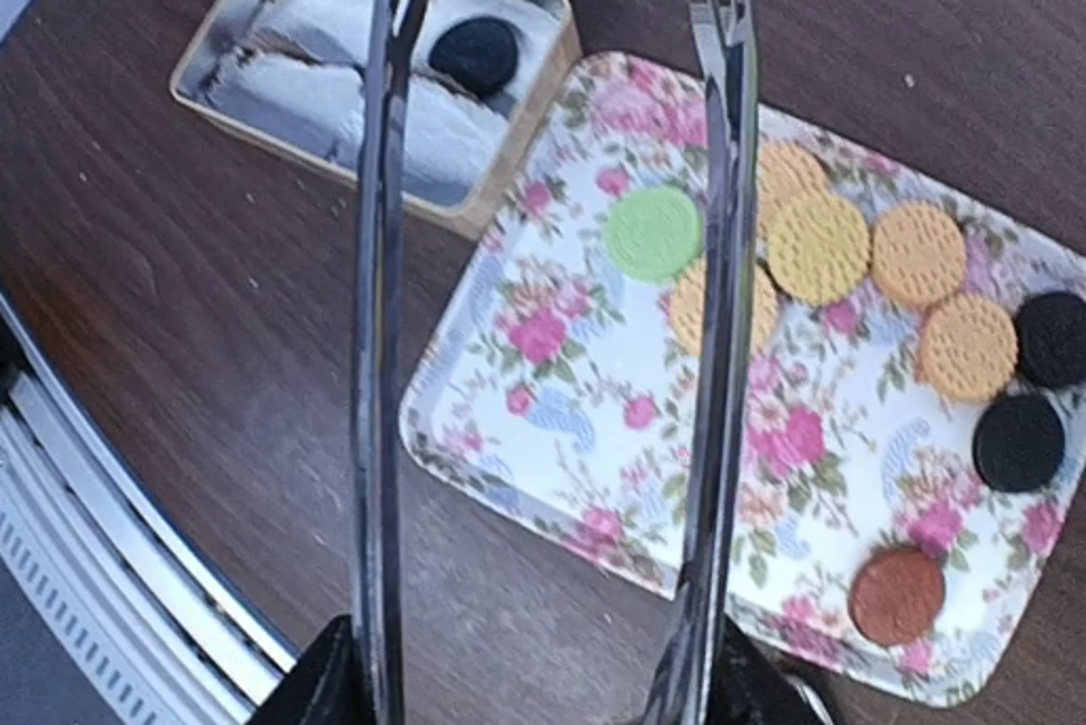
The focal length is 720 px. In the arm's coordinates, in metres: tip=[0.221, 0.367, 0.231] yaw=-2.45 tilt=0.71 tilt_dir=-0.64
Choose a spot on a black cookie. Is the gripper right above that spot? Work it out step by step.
Black cookie: at (1019, 434)
Where the gripper would land: (630, 521)
Gap right in the image ≈ 0.178 m
Gap up in the image ≈ 0.022 m
Image right, in the arm's axes = (cos(yaw), sin(yaw)) = (cos(-2.45), sin(-2.45)) = (-0.770, -0.638)
Image up, in the arm's axes = (-sin(yaw), cos(yaw)) = (0.638, -0.770)
Move = gap right · image right + gap up · image up = 0.178 · (-0.770, -0.638) + 0.022 · (0.638, -0.770) = (-0.123, -0.131) m
Target = tip + move = (0.221, 0.367) + (-0.123, -0.131) = (0.098, 0.236) m
Distance to move = √((-0.123)² + (-0.131)²) = 0.180 m
Lined up (within 0.02 m)? 0.180 ≥ 0.02, so no
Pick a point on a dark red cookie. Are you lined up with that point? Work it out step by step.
Dark red cookie: at (896, 599)
Where the gripper would land: (630, 521)
Gap right in the image ≈ 0.114 m
Gap up in the image ≈ -0.041 m
Image right, in the arm's axes = (cos(yaw), sin(yaw)) = (cos(-2.45), sin(-2.45)) = (-0.770, -0.638)
Image up, in the arm's axes = (-sin(yaw), cos(yaw)) = (0.638, -0.770)
Move = gap right · image right + gap up · image up = 0.114 · (-0.770, -0.638) + (-0.041) · (0.638, -0.770) = (-0.114, -0.041) m
Target = tip + move = (0.221, 0.367) + (-0.114, -0.041) = (0.107, 0.326) m
Distance to move = √((-0.114)² + (-0.041)²) = 0.121 m
Lined up (within 0.02 m)? 0.121 ≥ 0.02, so no
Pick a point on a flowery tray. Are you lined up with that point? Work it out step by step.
Flowery tray: at (548, 398)
Where the gripper would land: (630, 521)
Gap right in the image ≈ -0.034 m
Gap up in the image ≈ 0.056 m
Image right, in the arm's axes = (cos(yaw), sin(yaw)) = (cos(-2.45), sin(-2.45)) = (-0.770, -0.638)
Image up, in the arm's axes = (-sin(yaw), cos(yaw)) = (0.638, -0.770)
Move = gap right · image right + gap up · image up = -0.034 · (-0.770, -0.638) + 0.056 · (0.638, -0.770) = (0.062, -0.021) m
Target = tip + move = (0.221, 0.367) + (0.062, -0.021) = (0.283, 0.346) m
Distance to move = √(0.062² + (-0.021)²) = 0.065 m
Lined up (within 0.02 m)? 0.065 ≥ 0.02, so no
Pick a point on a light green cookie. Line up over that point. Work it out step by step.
Light green cookie: at (651, 233)
Where the gripper would land: (630, 521)
Gap right in the image ≈ 0.015 m
Gap up in the image ≈ 0.124 m
Image right, in the arm's axes = (cos(yaw), sin(yaw)) = (cos(-2.45), sin(-2.45)) = (-0.770, -0.638)
Image up, in the arm's axes = (-sin(yaw), cos(yaw)) = (0.638, -0.770)
Move = gap right · image right + gap up · image up = 0.015 · (-0.770, -0.638) + 0.124 · (0.638, -0.770) = (0.068, -0.105) m
Target = tip + move = (0.221, 0.367) + (0.068, -0.105) = (0.289, 0.262) m
Distance to move = √(0.068² + (-0.105)²) = 0.125 m
Already lined up (within 0.02 m)? 0.125 ≥ 0.02, so no
